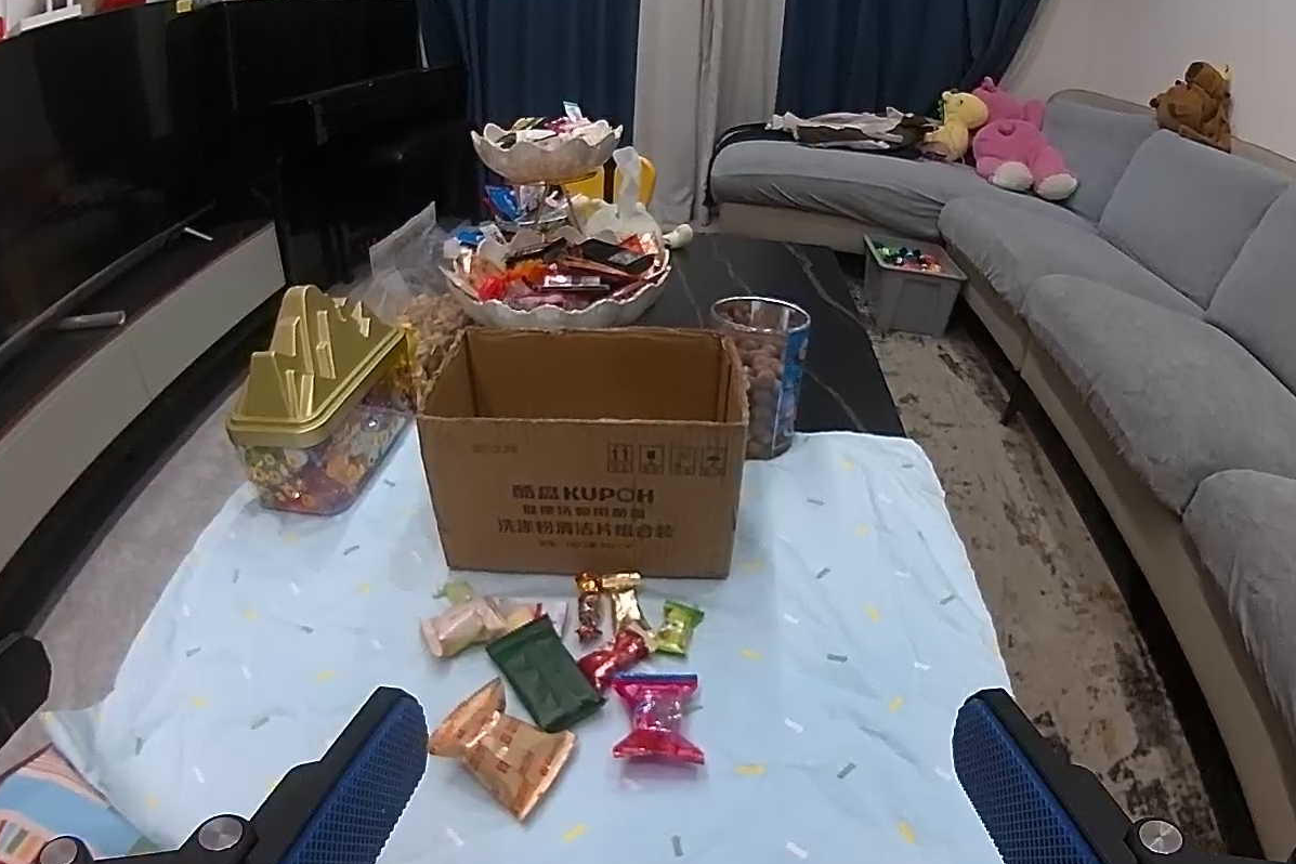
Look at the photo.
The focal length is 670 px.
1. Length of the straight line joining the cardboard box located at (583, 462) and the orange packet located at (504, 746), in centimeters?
20 centimeters.
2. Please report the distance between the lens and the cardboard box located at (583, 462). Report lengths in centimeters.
46 centimeters.
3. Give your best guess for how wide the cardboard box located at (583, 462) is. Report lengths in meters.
0.23 meters.
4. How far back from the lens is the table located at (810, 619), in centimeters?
50 centimeters.
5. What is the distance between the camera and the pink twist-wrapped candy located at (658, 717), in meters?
0.41 meters.
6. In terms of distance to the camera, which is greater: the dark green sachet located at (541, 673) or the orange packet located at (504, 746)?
The dark green sachet.
